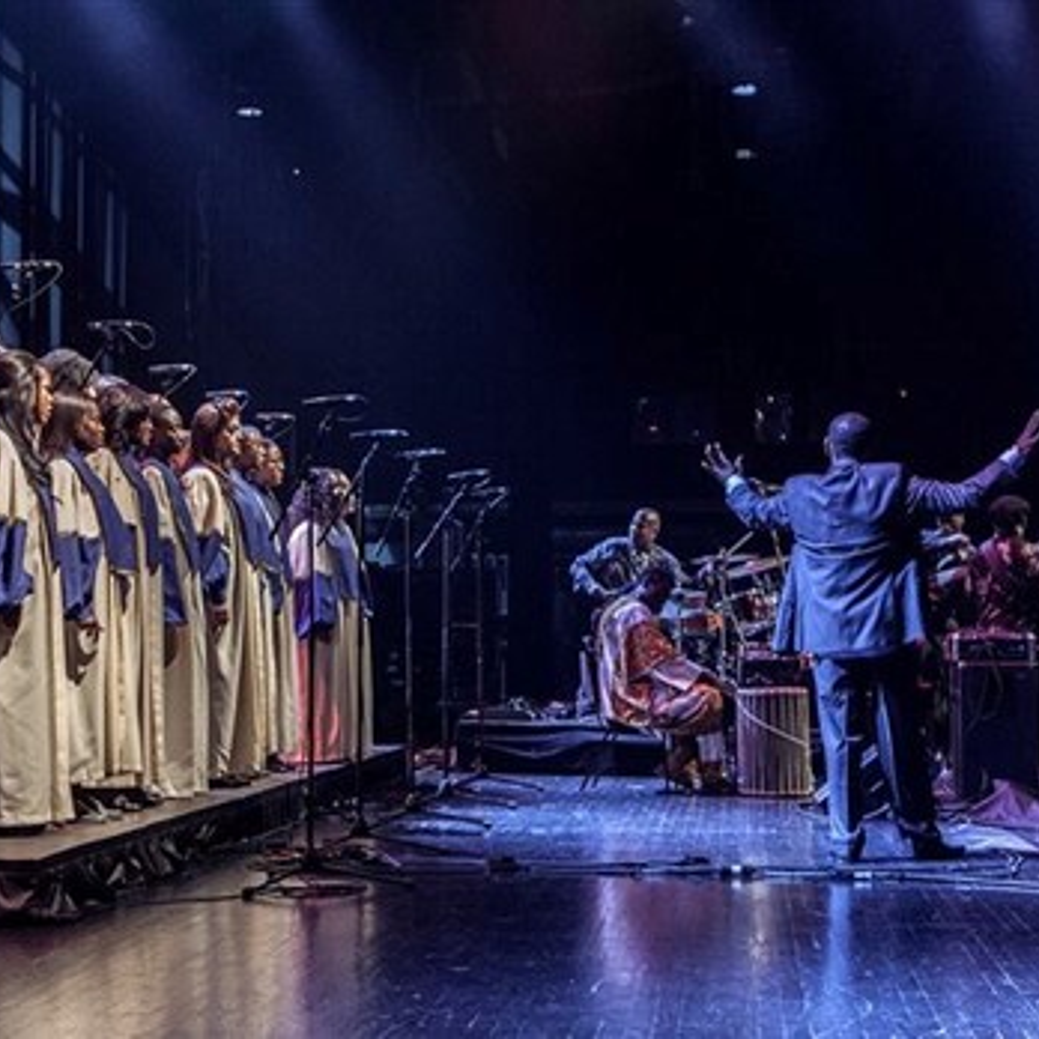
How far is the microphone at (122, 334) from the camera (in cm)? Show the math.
Edges: (87, 324), (157, 339)
Actual size across the view ≈ 27.8 cm
Apparent size = √((157 - 87)² + (339 - 324)²) = 72 px
Focal length ≈ 1840 px
Depth = focal length · actual size / apparent size = 1840 · 27.8 / 72 = 710.4 cm
